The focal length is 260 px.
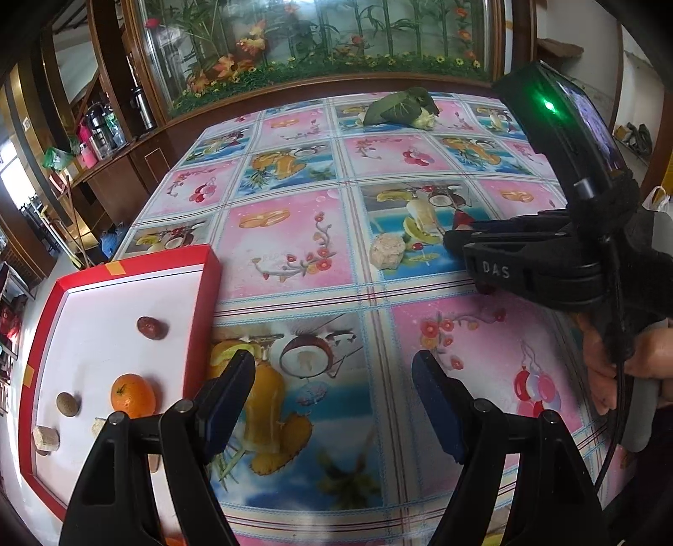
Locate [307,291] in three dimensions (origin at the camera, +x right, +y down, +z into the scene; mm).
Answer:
(-19, 5, 189)

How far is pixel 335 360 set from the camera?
15.5 centimetres

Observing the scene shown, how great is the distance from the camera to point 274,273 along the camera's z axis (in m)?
0.204

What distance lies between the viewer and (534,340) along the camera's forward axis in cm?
14.1

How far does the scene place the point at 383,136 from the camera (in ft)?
1.147

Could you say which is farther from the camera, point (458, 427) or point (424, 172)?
point (424, 172)

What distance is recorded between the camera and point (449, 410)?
0.072 meters

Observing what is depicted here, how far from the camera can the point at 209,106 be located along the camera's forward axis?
3.037 feet

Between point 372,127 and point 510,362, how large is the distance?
400mm

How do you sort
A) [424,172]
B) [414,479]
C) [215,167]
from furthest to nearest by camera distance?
[215,167], [424,172], [414,479]

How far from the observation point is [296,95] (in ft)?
3.091

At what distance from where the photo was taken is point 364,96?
43.1 centimetres

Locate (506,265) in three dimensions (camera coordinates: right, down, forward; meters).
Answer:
(0.074, -0.008, 0.094)

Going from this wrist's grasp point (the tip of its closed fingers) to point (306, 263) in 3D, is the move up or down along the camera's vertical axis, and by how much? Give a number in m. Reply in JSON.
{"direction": "up", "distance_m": 0.051}

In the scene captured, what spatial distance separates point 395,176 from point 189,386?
0.279 meters

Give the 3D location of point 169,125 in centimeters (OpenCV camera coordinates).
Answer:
(-83.6, -81.2, 93.9)

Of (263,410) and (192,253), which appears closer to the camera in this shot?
(263,410)

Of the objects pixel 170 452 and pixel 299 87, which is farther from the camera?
pixel 299 87

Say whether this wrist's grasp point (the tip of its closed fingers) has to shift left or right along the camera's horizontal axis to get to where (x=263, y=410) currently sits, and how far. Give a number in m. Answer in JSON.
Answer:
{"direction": "left", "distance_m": 0.042}

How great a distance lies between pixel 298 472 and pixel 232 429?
0.210 ft

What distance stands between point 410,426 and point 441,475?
36 mm

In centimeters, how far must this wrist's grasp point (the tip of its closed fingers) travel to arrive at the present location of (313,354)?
3.3

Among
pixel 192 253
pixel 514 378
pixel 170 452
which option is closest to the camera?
pixel 170 452

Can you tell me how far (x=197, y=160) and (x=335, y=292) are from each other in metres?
0.384

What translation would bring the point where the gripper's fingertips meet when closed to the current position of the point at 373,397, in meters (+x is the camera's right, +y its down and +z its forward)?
(0.023, 0.030, 0.008)

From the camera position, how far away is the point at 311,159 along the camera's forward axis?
31.8cm

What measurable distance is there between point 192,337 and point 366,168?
0.258 metres
